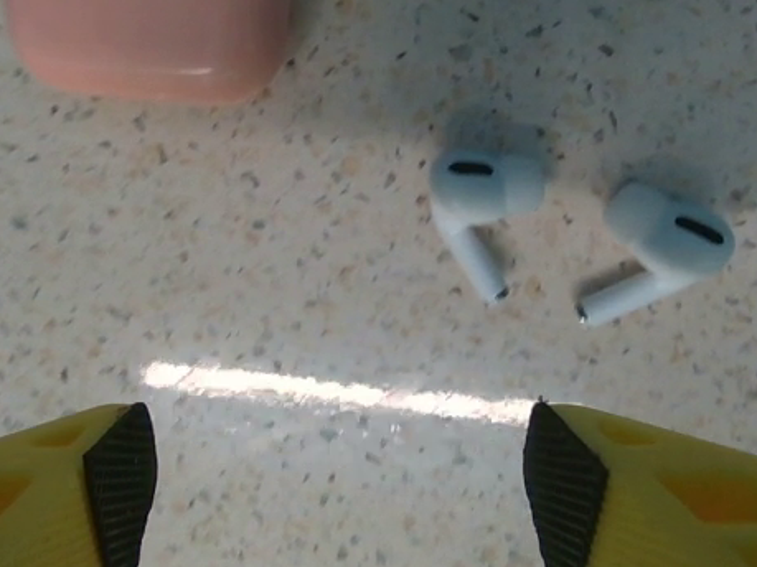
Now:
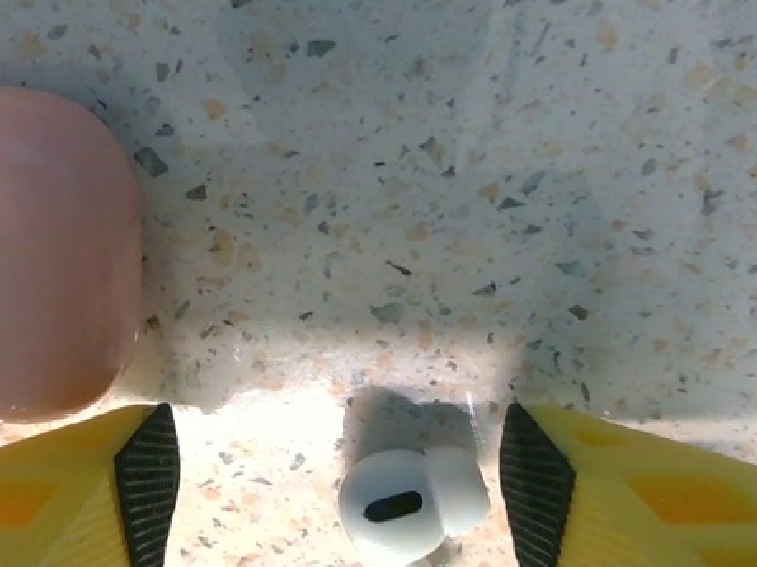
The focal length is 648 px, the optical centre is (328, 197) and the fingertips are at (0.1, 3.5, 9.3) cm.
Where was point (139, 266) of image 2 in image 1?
[288, 4]
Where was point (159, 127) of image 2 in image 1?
out of view
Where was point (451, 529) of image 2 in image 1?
[512, 203]
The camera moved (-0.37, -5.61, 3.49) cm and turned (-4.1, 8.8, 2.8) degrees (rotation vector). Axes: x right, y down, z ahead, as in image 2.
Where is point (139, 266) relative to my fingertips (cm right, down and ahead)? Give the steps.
In image 1: (288, 4)
Lens distortion: small
With the camera's turn undone = (288, 4) rotated by (4.1, -8.8, -2.8) degrees = (173, -48)
Parallax in y = -48 - 266 = -314 px
Pixels from centre = -48 - 197 = -245 px
Depth = (focal length * move down - pixels from centre * move ahead) / parallax = (648 * (-5.61) - (-245) * 3.49) / (-314) = (-3635.28 - (-855.05)) / (-314) = -2780.23 / (-314) = 8.9 cm
Right of the camera = (x - centre x) * depth / focal length = (139 - 328) * 8.9 / 648 = -2.6 cm
Down from the camera = (y - centre y) * depth / focal length = (266 - 197) * 8.9 / 648 = 0.9 cm
From the fingertips = (right, down, depth) - fingertips = (-2.6, 0.9, 8.9) - (0.1, 3.5, 9.3) = (-2.7, -2.6, -0.4) cm
Between the fingers? no
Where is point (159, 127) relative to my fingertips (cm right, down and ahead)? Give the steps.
In image 1: out of view, so can't triangulate
Estimated depth ≈ 8.8 cm
Right of the camera = (x - centre x) * depth / focal length = (159 - 328) * 8.8 / 648 = -2.3 cm
Down from the camera = (y - centre y) * depth / focal length = (127 - 197) * 8.8 / 648 = -1.0 cm
From the fingertips = (right, down, depth) - fingertips = (-2.3, -1.0, 8.8) - (0.1, 3.5, 9.3) = (-2.4, -4.5, -0.5) cm
Between the fingers? no
